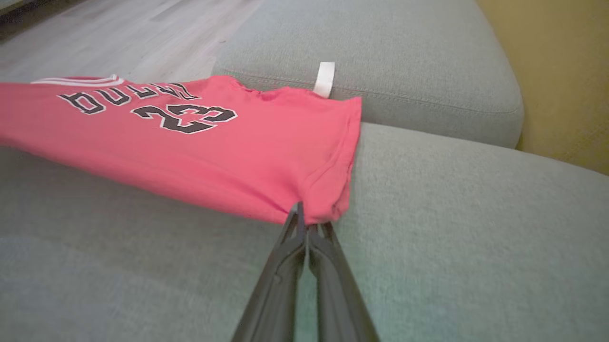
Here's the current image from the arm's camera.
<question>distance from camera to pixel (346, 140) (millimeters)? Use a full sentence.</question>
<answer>Pixel (346, 140) sits 219 mm from the camera.</answer>
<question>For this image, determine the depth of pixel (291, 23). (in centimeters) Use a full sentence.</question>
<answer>The distance between the lens and pixel (291, 23) is 43.6 cm.</answer>
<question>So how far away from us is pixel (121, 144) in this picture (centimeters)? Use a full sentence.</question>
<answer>The camera sees pixel (121, 144) at a depth of 18.5 cm.</answer>
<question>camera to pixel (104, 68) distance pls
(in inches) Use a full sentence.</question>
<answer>The z-distance from the camera to pixel (104, 68) is 40.7 in.</answer>
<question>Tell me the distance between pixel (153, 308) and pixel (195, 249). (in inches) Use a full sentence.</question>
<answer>Going straight from pixel (153, 308) to pixel (195, 249) covers 1.7 in.</answer>
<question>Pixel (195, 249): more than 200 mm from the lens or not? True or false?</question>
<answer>False.</answer>
